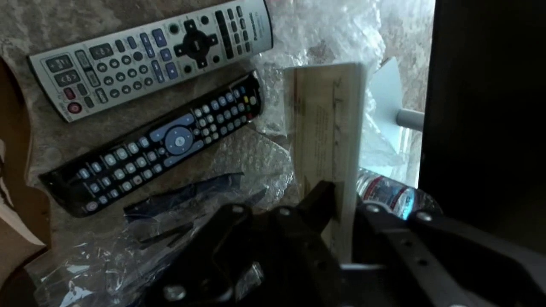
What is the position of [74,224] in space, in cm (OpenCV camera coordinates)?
(-16.7, 5.7, 26.1)

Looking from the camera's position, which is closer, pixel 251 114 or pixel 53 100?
pixel 53 100

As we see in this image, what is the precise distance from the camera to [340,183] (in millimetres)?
141

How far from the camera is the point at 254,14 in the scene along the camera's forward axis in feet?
0.931

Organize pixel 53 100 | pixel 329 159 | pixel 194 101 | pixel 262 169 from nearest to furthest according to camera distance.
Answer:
pixel 329 159
pixel 53 100
pixel 194 101
pixel 262 169

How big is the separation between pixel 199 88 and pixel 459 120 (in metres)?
0.299

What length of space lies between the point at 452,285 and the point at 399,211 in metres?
0.298

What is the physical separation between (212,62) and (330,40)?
0.473ft

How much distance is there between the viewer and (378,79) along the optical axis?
1.580 feet

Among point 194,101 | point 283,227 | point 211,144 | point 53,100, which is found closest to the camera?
point 283,227

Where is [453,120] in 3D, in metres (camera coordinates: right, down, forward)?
(0.214, -0.042, 0.377)

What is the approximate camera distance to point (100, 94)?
0.768ft

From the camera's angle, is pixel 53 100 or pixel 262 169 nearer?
pixel 53 100

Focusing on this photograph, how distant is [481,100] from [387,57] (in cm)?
17.7

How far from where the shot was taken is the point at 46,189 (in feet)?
0.785

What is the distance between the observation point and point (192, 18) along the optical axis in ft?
0.839

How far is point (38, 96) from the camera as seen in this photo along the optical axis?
22.3cm

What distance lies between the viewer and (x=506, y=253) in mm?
98

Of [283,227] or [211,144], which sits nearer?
[283,227]

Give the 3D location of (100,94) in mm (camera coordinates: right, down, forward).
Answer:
(-131, -45, 234)

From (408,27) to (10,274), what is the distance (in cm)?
98.5

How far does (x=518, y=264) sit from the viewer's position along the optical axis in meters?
0.093

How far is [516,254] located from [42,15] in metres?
0.289
